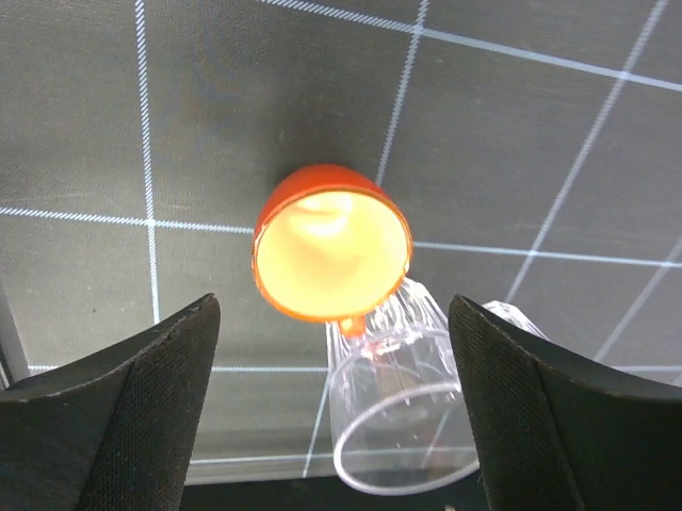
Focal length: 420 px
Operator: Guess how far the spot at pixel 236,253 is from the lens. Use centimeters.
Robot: 21.9 centimeters
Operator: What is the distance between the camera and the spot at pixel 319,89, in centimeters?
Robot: 18.1 centimeters
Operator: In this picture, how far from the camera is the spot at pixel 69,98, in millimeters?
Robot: 167 millimeters
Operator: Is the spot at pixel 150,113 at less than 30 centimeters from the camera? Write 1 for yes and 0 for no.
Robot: 1
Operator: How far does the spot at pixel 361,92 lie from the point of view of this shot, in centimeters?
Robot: 18.5 centimeters
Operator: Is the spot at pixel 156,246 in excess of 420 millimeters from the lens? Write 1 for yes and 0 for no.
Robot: 0
